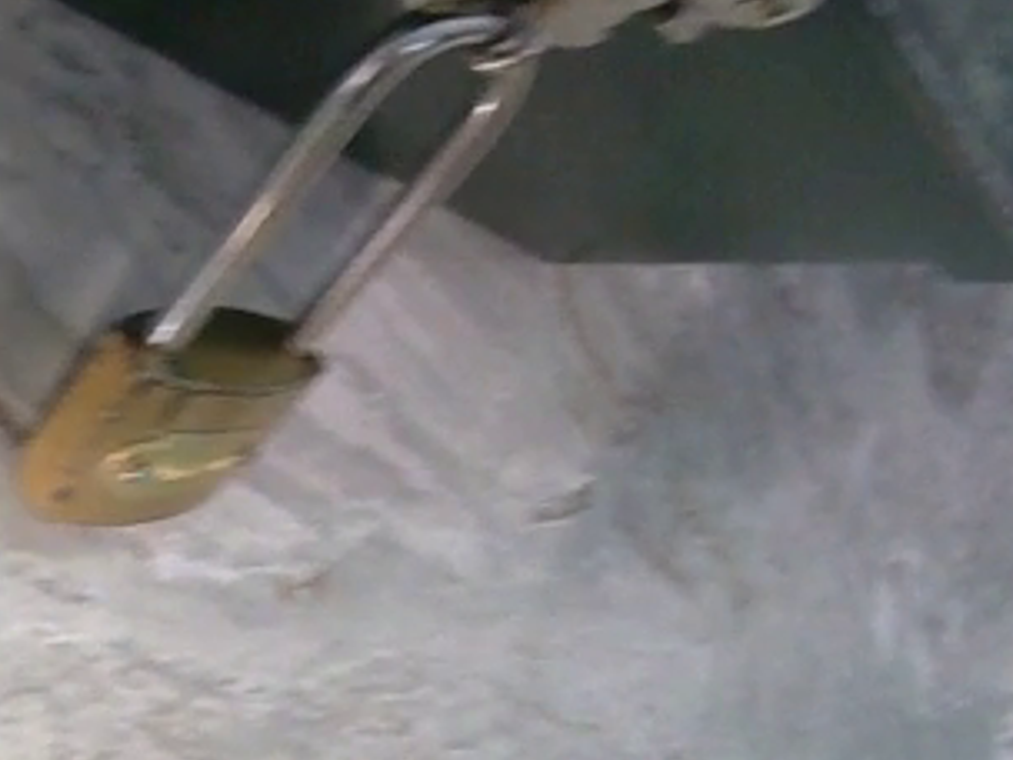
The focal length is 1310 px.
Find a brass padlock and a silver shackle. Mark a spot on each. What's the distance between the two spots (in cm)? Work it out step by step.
Brass padlock: at (174, 395), depth ≈ 13.9 cm
Silver shackle: at (484, 35), depth ≈ 11.8 cm
Offset in the image plane ≈ 4.4 cm
Depth offset = 13.9 - 11.8 = 2.1 cm
Total distance = sqrt(offset in the image plane^2 + depth offset^2) = sqrt(4.4^2 + 2.1^2) = 4.9 cm
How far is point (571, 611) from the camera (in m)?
0.267
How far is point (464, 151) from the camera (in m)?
0.136
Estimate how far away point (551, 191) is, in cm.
19.5
